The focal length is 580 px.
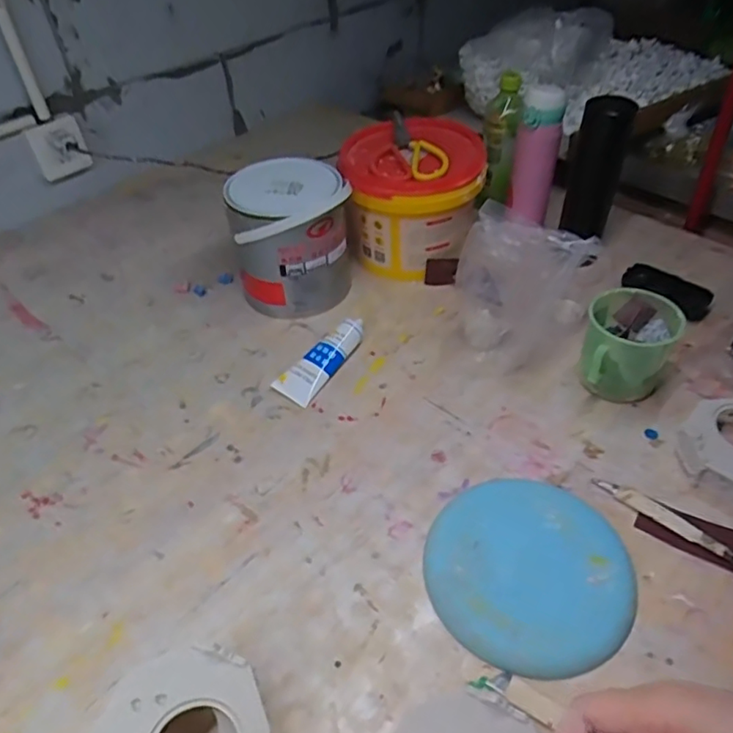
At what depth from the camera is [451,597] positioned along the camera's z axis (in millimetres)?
524

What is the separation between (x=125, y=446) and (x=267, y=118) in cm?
94.8

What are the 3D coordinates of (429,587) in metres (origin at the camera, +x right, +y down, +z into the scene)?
(0.058, 0.204, 0.537)

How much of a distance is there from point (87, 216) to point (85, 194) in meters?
0.11

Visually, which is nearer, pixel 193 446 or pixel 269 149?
pixel 193 446

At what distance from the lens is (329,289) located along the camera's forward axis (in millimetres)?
827

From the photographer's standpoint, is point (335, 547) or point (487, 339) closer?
point (335, 547)

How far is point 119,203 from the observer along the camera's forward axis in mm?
1151

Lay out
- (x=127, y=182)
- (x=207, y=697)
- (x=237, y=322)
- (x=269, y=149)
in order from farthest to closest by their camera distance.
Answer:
1. (x=269, y=149)
2. (x=127, y=182)
3. (x=237, y=322)
4. (x=207, y=697)

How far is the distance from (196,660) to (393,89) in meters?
1.42

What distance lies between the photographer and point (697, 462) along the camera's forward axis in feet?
1.97

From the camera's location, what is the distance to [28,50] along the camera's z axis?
0.95 meters

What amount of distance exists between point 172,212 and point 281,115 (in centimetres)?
44.2

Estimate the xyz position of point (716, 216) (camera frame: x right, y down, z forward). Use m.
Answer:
(0.649, -0.278, 1.080)

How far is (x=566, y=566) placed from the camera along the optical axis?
0.54 meters

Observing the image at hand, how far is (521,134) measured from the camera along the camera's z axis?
35.32 inches

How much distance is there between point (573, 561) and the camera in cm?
53.9

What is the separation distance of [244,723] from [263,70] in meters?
1.28

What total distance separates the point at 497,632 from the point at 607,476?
22.1 cm

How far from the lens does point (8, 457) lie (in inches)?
26.54

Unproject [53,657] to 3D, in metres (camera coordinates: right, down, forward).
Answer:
(-0.271, 0.252, 0.504)

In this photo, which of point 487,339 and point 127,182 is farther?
point 127,182

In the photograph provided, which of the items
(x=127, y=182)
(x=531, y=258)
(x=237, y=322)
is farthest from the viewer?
(x=127, y=182)
